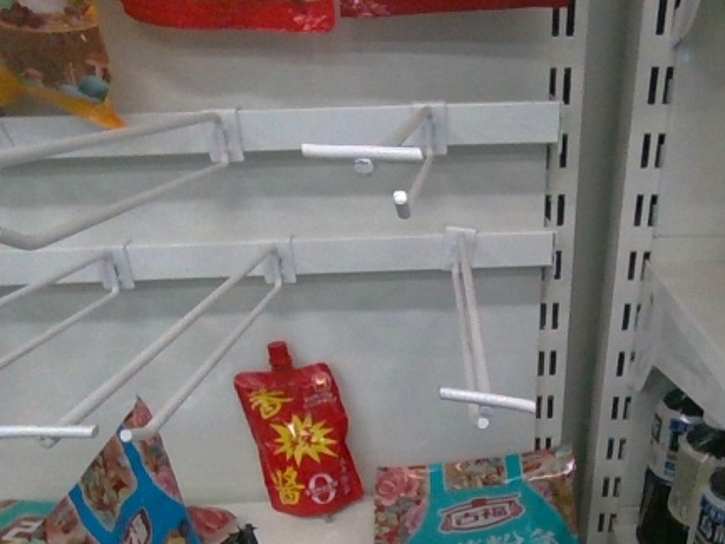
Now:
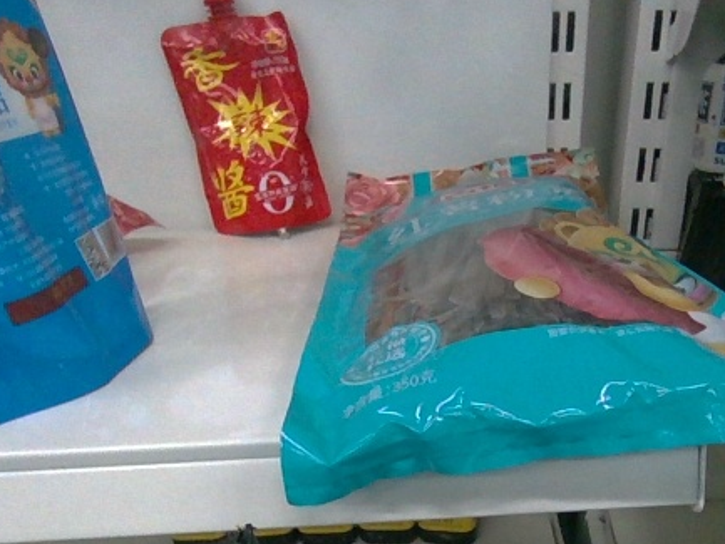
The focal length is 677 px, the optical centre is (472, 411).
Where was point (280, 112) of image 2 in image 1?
[325, 430]
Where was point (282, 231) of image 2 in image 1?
[326, 515]
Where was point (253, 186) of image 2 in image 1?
[304, 485]
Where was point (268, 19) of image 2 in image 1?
[316, 366]
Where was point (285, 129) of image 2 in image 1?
[329, 442]
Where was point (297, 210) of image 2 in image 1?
[338, 498]
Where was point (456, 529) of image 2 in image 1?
out of view
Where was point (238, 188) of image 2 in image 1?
[292, 486]
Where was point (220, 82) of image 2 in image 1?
[278, 411]
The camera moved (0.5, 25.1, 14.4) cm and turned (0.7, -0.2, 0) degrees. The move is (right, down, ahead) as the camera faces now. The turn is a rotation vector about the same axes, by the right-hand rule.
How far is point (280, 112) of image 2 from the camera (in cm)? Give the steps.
Same point in image 1: (325, 430)
Lens distortion: small
With the camera's turn undone = (325, 430) rotated by (-0.7, 0.2, 0) degrees = (327, 438)
Disparity in y = 438 - 112 = 326 px
Pixels from centre = 438 - 411 = 27 px
Depth = (focal length × move down - pixels from centre × move ahead) / disparity = (677 × 25.1 - 27 × 14.4) / 326 = (16992.7 - 388.8) / 326 = 16603.9 / 326 = 50.9 cm
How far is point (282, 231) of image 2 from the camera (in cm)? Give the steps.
Same point in image 1: (326, 515)
Lens distortion: small
With the camera's turn undone = (326, 515) rotated by (-0.7, 0.2, 0) degrees = (328, 523)
Disparity in y = 523 - 231 = 292 px
Pixels from centre = 523 - 411 = 112 px
Depth = (focal length × move down - pixels from centre × move ahead) / disparity = (677 × 25.1 - 112 × 14.4) / 292 = (16992.7 - 1612.8) / 292 = 15379.9 / 292 = 52.7 cm
